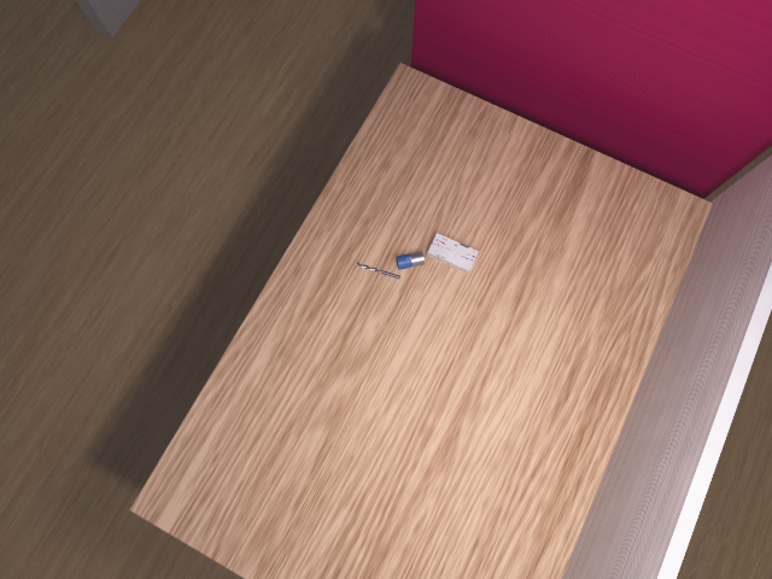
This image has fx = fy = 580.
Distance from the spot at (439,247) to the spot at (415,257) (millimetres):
50
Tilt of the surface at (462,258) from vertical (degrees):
89
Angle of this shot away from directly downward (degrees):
16
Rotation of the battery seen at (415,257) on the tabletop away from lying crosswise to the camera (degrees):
12
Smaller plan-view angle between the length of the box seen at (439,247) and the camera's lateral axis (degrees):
25
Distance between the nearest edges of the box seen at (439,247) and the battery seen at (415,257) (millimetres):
8
